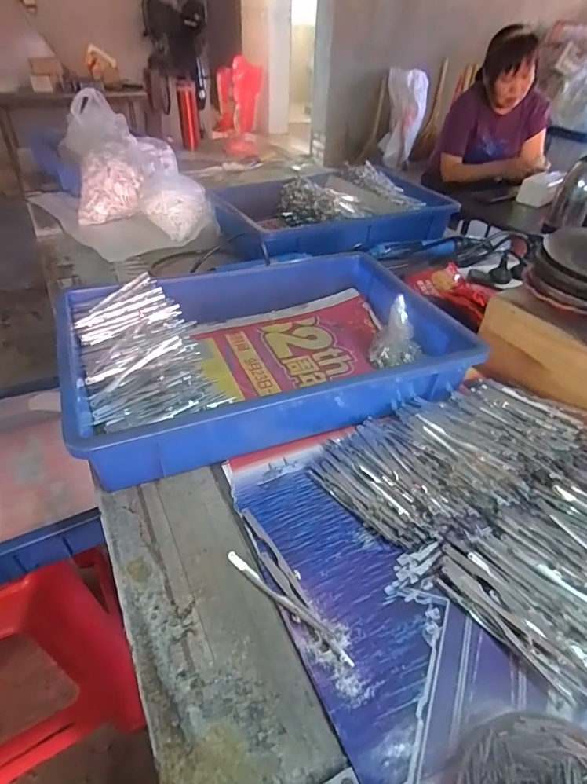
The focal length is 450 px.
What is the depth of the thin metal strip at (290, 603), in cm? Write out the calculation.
Endpoints: (229, 552), (354, 663)
Actual span: about 12.5 cm
Apparent span = sqrt((354 - 229)^2 + (663 - 552)^2) = 167 px
Distance = focal length * actual span / apparent span = 450 * 12.5 / 167 = 33.7 cm
